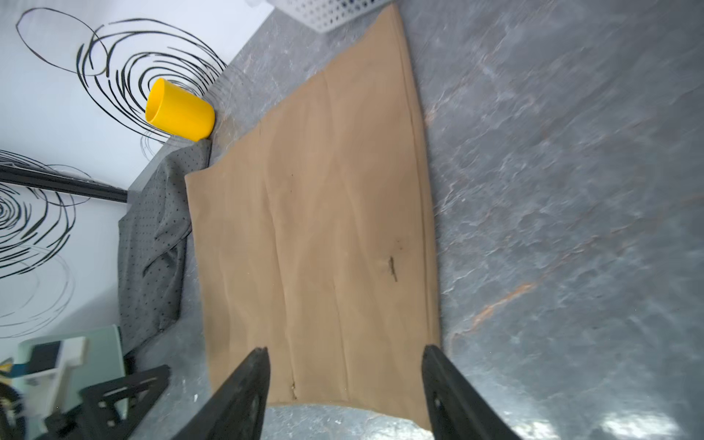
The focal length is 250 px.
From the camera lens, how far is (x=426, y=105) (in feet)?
0.84

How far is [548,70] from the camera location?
0.20 meters

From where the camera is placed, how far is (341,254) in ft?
0.94

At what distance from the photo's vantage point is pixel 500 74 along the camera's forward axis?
0.22 metres

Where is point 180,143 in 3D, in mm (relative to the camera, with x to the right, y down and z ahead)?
(-416, -178, 619)

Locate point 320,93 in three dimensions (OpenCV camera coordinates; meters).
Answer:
(-0.036, -0.166, 0.346)

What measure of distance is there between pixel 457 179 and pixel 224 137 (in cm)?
44.0

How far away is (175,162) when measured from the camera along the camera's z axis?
1.820 feet

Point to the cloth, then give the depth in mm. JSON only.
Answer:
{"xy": [323, 247], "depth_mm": 302}

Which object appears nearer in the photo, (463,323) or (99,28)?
(463,323)

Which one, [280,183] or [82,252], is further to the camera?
[82,252]

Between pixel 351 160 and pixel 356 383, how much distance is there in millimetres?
228

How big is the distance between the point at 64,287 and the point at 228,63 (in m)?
0.69

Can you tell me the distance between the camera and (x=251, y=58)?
0.47 m

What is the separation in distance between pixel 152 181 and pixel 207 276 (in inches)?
15.79

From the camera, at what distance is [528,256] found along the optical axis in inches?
7.50

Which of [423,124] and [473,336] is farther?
[423,124]

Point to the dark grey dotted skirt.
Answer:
[152, 235]

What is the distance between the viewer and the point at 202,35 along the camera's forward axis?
0.51 meters
